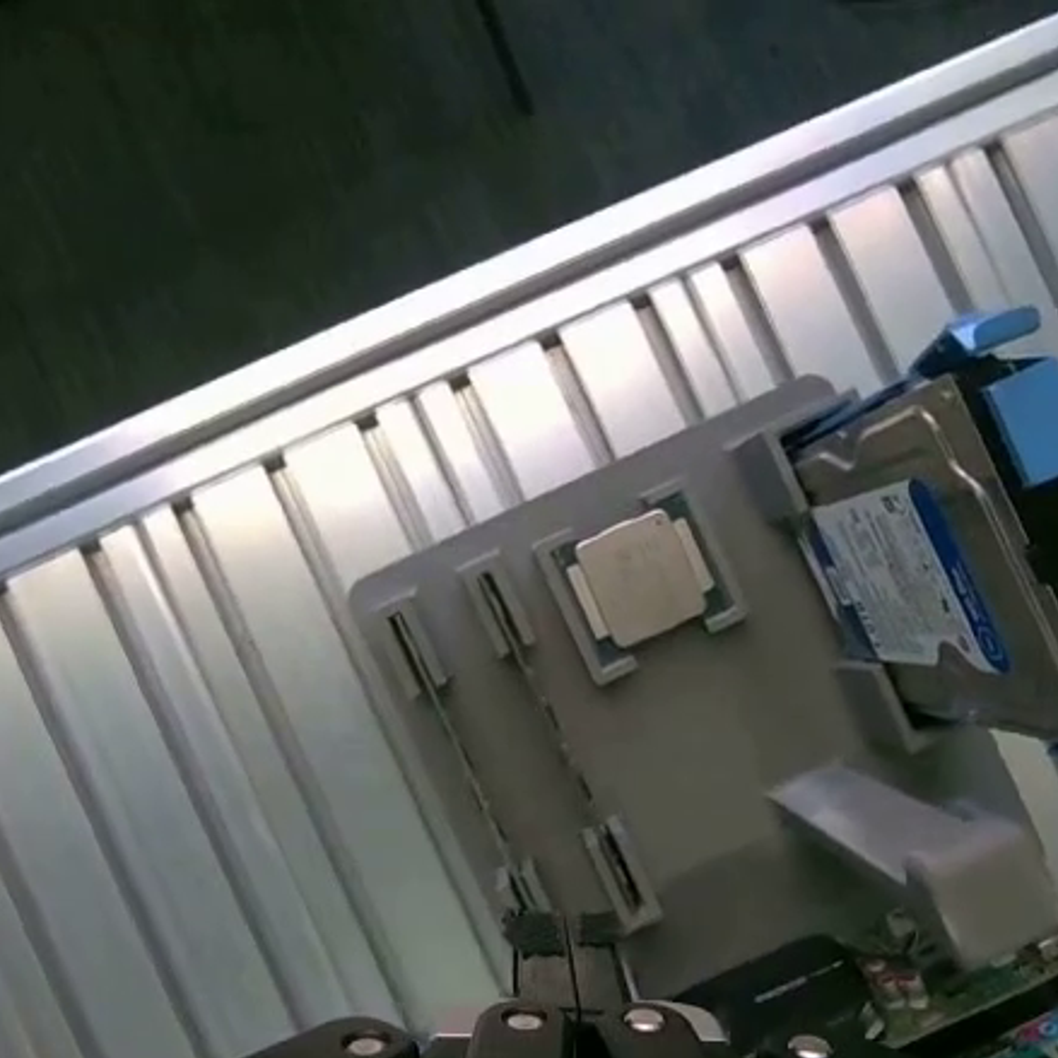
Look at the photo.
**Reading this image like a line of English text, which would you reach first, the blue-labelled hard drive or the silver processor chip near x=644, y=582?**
The silver processor chip.

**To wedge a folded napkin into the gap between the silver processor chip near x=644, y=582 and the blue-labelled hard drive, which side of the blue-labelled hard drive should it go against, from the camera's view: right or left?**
Left.

